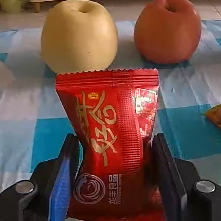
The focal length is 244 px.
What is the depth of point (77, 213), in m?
0.096
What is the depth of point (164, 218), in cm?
10.1
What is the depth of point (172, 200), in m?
0.075
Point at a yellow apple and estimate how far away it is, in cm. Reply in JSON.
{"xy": [79, 36], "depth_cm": 21.1}
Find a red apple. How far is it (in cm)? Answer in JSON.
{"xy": [167, 29], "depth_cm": 23.7}
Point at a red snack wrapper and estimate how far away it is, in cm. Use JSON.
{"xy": [112, 134], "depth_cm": 10.3}
